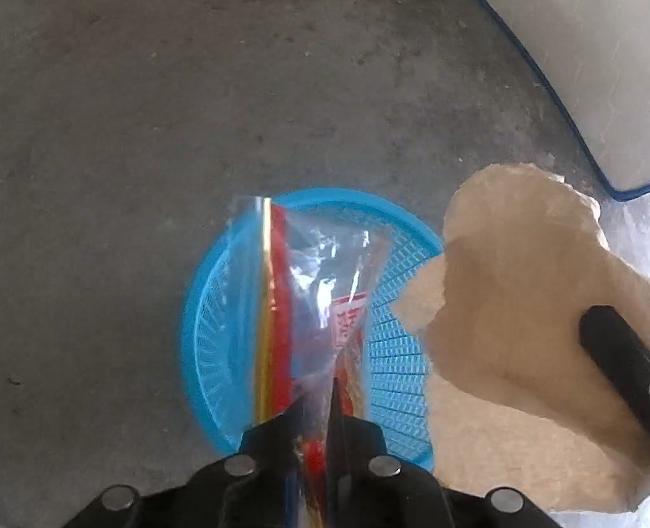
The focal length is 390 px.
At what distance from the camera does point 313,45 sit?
2.254 feet

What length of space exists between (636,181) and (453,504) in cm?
103.7

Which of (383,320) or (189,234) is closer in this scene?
(383,320)

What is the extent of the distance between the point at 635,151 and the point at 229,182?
36.33 inches

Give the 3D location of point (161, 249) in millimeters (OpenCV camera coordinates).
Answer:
(-220, -22, 499)

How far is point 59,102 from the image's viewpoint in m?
0.502

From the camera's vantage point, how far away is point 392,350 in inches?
14.92

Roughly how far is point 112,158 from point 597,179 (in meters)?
1.157

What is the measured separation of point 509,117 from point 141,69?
2.604 ft

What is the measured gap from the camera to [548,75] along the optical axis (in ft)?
2.694

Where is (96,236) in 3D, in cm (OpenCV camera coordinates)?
(-31.3, -4.3, 47.4)

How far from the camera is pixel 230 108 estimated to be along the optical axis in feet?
1.938

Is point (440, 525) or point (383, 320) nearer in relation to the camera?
point (440, 525)

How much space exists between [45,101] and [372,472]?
71.3cm

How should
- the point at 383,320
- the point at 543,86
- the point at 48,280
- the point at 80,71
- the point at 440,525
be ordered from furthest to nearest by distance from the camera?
the point at 543,86 → the point at 80,71 → the point at 48,280 → the point at 383,320 → the point at 440,525

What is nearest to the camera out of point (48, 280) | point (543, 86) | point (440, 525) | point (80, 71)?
point (440, 525)

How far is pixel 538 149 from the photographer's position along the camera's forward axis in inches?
32.65

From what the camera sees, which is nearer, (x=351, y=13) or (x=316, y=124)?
(x=316, y=124)

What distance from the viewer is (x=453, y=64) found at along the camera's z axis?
80.9 centimetres

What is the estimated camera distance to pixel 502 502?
0.066 meters

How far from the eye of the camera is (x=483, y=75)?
841mm

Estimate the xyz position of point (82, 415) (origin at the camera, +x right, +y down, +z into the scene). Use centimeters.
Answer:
(-31.2, 18.9, 40.5)

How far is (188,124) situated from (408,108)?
0.410m
